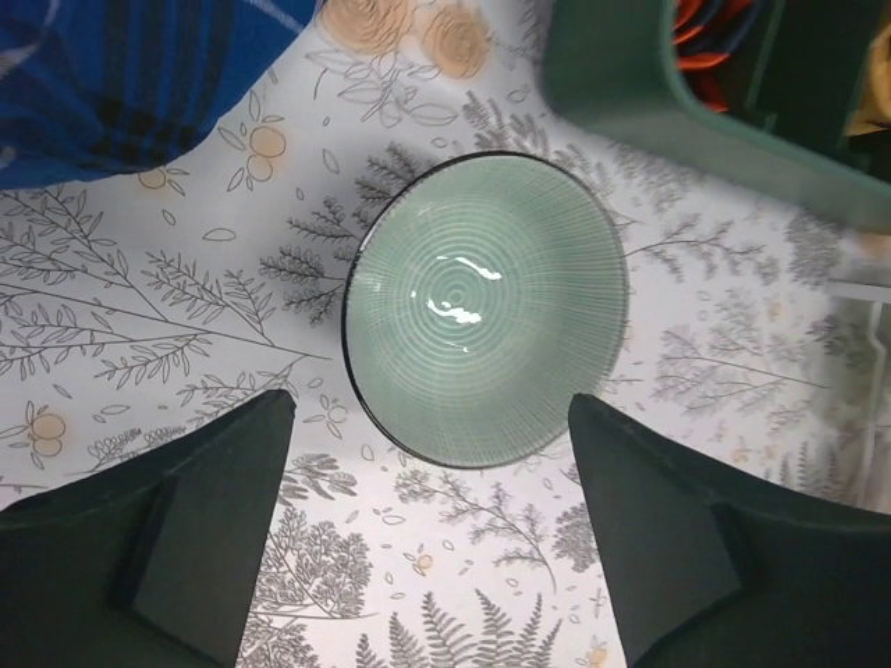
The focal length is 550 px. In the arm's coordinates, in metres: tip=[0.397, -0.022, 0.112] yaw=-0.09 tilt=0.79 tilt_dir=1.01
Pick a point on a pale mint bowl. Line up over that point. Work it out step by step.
Pale mint bowl: pixel (485, 306)
Going straight down, the gripper lands at: (372, 365)
Gap right in the image: about 0.062 m
Gap up in the image: about 0.015 m
Image right, in the arm's axes = (cos(yaw), sin(yaw)) = (cos(-0.09), sin(-0.09)) = (0.996, -0.090)
Image up, in the arm's axes = (-sin(yaw), cos(yaw)) = (0.090, 0.996)
Move = gap right * image right + gap up * image up = 0.062 * (0.996, -0.090) + 0.015 * (0.090, 0.996) = (0.063, 0.009) m
Target = tip + move = (0.397, -0.022) + (0.063, 0.009) = (0.460, -0.013) m
Distance to move = sqrt(0.063^2 + 0.009^2) = 0.064 m
Lined up before moving (within 0.02 m)? 0.064 >= 0.02, so no
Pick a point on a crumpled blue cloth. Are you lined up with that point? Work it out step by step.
Crumpled blue cloth: pixel (112, 70)
Going straight down, the gripper lands at: (372, 365)
Gap right in the image: about -0.072 m
Gap up in the image: about 0.088 m
Image right, in the arm's axes = (cos(yaw), sin(yaw)) = (cos(-0.09), sin(-0.09)) = (0.996, -0.090)
Image up, in the arm's axes = (-sin(yaw), cos(yaw)) = (0.090, 0.996)
Move = gap right * image right + gap up * image up = -0.072 * (0.996, -0.090) + 0.088 * (0.090, 0.996) = (-0.064, 0.094) m
Target = tip + move = (0.397, -0.022) + (-0.064, 0.094) = (0.333, 0.072) m
Distance to move = sqrt((-0.064)^2 + 0.094^2) = 0.114 m
Lined up (within 0.02 m)? 0.114 >= 0.02, so no
